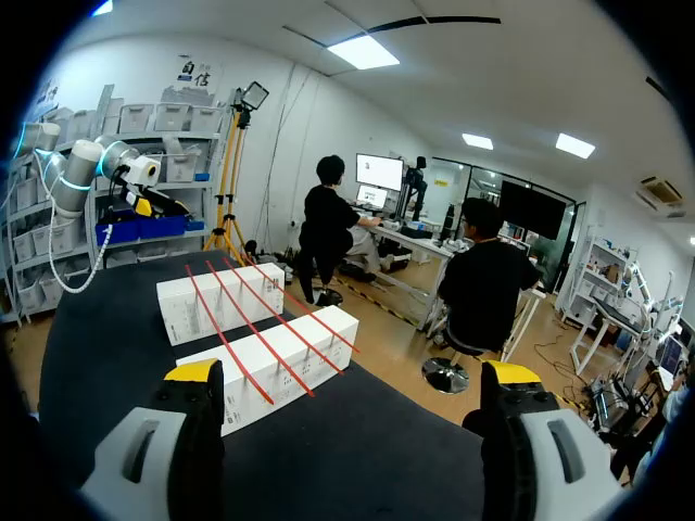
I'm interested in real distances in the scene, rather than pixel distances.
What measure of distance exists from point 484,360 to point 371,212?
1.895m

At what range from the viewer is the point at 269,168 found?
2442 mm

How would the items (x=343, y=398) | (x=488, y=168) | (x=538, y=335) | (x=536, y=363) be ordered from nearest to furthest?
(x=343, y=398) → (x=536, y=363) → (x=538, y=335) → (x=488, y=168)

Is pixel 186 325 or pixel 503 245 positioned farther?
pixel 503 245

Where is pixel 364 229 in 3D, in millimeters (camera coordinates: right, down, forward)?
(105, -329, 2089)

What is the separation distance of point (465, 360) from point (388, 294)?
3.798 feet

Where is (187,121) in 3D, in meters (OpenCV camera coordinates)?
(-1.361, -1.187, 1.224)

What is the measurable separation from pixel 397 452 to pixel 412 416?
0.078 metres

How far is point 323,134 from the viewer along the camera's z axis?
2821mm

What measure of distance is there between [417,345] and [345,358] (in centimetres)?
153.4

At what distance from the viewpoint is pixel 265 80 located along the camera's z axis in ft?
6.110

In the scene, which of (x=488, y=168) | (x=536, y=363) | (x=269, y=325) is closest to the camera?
(x=269, y=325)

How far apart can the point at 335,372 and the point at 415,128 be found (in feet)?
16.905

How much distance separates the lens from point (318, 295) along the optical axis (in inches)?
83.62

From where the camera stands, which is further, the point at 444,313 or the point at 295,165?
the point at 295,165

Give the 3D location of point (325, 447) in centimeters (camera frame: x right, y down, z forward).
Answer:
(-3.8, 25.1, 24.0)

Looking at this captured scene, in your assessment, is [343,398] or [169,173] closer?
[343,398]

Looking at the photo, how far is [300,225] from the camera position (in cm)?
312.3

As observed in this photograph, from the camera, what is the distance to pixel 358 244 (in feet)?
6.681

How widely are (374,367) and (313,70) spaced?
3.469 meters

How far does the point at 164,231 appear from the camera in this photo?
135.4cm

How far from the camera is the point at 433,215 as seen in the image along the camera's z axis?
18.484ft

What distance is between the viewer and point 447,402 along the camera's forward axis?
1187 millimetres
